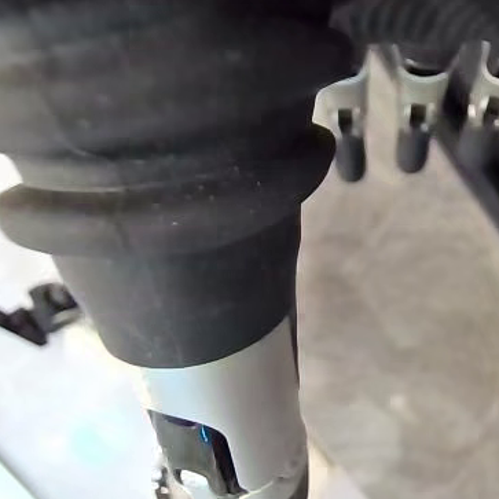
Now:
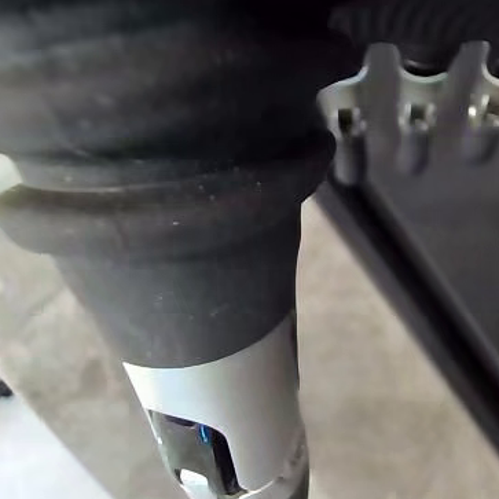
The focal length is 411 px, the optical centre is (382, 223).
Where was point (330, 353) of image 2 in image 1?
[437, 267]
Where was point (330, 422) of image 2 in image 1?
[439, 329]
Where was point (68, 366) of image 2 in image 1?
hidden
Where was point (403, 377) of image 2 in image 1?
out of view
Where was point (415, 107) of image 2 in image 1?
on the gripper
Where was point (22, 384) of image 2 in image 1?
hidden
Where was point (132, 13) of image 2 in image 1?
on the gripper
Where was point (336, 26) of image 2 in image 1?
on the gripper
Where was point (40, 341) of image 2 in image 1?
hidden
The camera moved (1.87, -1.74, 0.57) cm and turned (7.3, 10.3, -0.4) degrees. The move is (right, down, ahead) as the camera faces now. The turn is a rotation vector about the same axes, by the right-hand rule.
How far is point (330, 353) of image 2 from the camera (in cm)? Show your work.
In image 1: (437, 267)
Lens distortion: small
With the camera's turn undone = (437, 267) rotated by (-7.3, -10.3, 0.4) degrees = (363, 321)
Disparity in x = 363 - 330 = 33 px
Pixels from centre = 363 - 382 = -19 px
Depth = (focal length · move right - pixels from centre · move ahead) / disparity = (411 · 1.87 - (-19) · 0.57) / 33 = (768.57 - (-10.83)) / 33 = 779.4 / 33 = 23.6 cm
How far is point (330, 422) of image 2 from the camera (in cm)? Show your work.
In image 1: (439, 329)
Lens distortion: small
With the camera's turn undone = (439, 329) rotated by (-7.3, -10.3, 0.4) degrees = (365, 386)
Disparity in y = 386 - 422 = -36 px
Pixels from centre = 386 - 223 = 163 px
Depth = (focal length · move down - pixels from centre · move ahead) / disparity = (411 · (-1.74) - 163 · 0.57) / (-36) = (-715.14 - 92.91) / (-36) = -808.05 / (-36) = 22.4 cm
